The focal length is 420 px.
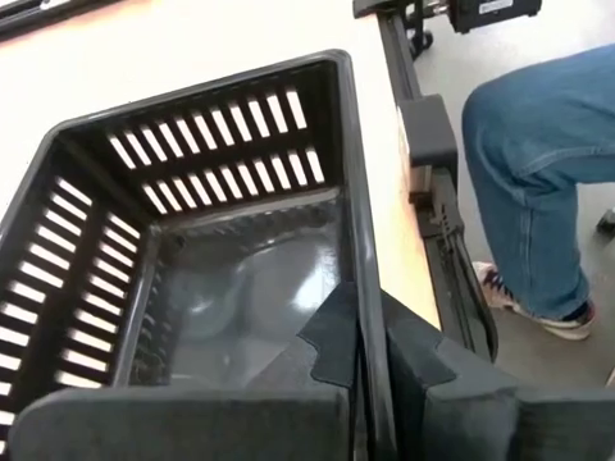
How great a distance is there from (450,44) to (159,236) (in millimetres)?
1560

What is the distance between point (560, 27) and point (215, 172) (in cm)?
162.7

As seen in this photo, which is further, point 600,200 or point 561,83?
point 600,200

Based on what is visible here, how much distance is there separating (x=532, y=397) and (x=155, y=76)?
0.487 m

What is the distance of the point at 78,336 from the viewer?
6.39 inches

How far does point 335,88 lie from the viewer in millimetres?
157

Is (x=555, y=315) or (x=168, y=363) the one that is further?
(x=555, y=315)

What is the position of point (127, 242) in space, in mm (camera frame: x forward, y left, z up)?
(193, 83, -6)

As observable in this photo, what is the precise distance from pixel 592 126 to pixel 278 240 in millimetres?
520

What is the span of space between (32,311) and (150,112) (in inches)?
3.40

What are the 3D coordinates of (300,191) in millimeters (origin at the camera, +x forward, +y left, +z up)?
(195, 3, 18)

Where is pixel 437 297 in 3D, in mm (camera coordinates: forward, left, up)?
(226, -71, -37)

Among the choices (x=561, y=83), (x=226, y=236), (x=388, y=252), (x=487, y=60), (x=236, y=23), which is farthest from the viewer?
(x=487, y=60)

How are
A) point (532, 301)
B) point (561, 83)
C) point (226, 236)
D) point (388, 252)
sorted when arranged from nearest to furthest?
point (226, 236) < point (388, 252) < point (561, 83) < point (532, 301)

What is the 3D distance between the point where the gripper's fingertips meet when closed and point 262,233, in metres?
0.090

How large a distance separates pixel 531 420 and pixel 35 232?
0.172 meters

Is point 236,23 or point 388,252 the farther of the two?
point 236,23

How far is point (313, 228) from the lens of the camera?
0.603 ft

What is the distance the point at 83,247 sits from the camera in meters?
0.173

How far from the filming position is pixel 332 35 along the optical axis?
15.69 inches

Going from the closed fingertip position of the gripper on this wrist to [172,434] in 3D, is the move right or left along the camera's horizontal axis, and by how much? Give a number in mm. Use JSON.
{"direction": "left", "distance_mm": 25}

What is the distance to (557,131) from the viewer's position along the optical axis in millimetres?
535

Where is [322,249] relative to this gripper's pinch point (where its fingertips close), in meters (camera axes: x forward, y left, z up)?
(0.067, 0.007, 0.012)

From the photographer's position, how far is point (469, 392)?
2.15 inches

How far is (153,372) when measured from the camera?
0.557 feet

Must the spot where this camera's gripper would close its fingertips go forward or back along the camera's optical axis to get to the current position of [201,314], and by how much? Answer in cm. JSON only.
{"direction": "forward", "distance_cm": 6.8}

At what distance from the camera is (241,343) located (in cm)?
16.5
